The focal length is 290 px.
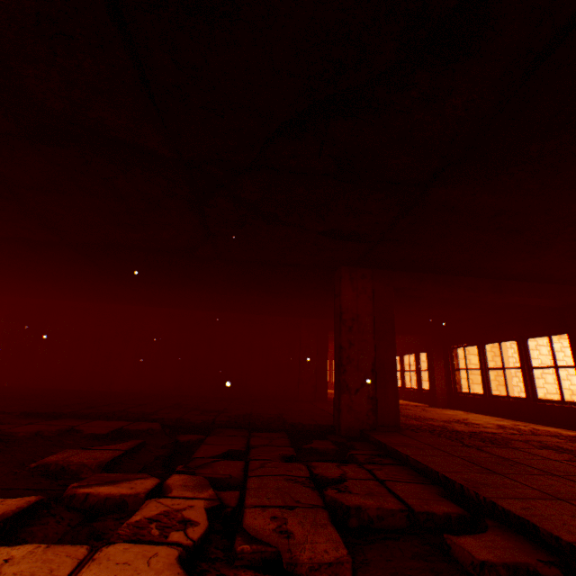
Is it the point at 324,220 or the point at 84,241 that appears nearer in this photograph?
the point at 324,220

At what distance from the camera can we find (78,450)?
265 centimetres

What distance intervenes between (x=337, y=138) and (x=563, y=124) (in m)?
1.69

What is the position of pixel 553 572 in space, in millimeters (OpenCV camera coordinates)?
(1281, 1376, 1392)

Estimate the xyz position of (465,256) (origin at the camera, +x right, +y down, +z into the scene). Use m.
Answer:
(2.77, -0.50, 4.49)

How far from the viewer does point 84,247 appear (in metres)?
5.03

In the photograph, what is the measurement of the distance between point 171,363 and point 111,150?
759cm

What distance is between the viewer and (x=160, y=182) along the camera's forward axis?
10.8ft

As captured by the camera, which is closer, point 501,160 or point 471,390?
point 501,160

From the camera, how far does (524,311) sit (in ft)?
22.9

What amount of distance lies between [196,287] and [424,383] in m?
41.0

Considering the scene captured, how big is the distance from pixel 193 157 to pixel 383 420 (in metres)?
4.44

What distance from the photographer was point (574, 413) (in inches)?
229

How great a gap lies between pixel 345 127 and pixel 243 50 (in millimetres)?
989

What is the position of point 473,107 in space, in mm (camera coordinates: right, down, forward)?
(1356, -1317, 2102)

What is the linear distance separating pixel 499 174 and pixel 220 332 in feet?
27.6

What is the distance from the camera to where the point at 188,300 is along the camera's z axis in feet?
27.3

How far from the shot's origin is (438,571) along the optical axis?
4.60ft

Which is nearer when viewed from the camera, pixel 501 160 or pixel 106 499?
pixel 106 499

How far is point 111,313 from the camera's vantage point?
9.37 m

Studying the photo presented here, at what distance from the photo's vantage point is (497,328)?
7895 mm

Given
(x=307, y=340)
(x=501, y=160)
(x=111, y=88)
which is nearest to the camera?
(x=111, y=88)

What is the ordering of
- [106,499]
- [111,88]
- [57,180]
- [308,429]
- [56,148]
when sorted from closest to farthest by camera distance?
[106,499] → [111,88] → [56,148] → [57,180] → [308,429]
